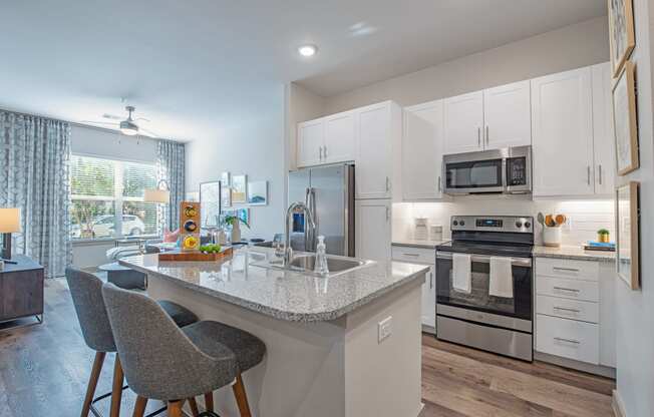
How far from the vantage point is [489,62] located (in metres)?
3.17

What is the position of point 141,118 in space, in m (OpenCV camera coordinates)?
(-3.09, -1.50, 5.19)

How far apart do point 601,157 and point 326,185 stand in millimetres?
2367

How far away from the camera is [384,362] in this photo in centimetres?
142

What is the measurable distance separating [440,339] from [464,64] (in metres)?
2.80

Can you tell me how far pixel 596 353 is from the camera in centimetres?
220

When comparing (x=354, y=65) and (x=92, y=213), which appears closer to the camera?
(x=354, y=65)

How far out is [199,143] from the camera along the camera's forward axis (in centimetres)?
680

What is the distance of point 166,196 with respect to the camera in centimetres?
604

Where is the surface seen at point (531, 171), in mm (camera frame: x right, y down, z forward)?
(1733, -311, 2643)

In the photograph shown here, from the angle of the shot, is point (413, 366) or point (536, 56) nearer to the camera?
point (413, 366)

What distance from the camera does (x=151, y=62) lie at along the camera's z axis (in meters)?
3.39

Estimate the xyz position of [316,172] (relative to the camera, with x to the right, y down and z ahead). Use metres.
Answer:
(-0.12, -0.40, 3.54)

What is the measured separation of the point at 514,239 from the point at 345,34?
244 centimetres

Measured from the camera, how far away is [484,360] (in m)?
2.48

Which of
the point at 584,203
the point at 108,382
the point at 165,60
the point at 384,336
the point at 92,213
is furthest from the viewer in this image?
the point at 92,213

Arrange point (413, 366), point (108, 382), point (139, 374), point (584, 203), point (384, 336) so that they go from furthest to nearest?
point (584, 203) > point (108, 382) > point (413, 366) > point (384, 336) > point (139, 374)

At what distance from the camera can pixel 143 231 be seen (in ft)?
21.7

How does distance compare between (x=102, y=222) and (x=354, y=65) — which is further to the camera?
(x=102, y=222)

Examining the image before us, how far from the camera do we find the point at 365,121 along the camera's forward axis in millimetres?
3344

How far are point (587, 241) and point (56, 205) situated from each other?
7363mm

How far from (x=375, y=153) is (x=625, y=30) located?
204 cm

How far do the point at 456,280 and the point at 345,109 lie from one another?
2.63 metres
